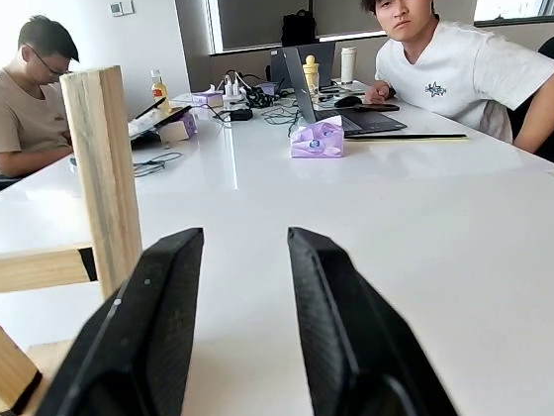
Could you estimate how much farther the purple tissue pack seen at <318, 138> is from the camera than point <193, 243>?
Around 59.9cm, I think.
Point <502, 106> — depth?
Approximately 91.2cm.
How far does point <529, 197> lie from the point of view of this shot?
Close to 48.0cm.
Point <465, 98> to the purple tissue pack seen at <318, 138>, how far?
It comes to 53.8cm.
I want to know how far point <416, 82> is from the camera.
About 102.1cm from the camera.
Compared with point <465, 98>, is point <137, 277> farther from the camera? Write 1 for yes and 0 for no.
0
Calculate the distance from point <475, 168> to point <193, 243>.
Just about 63.9cm.
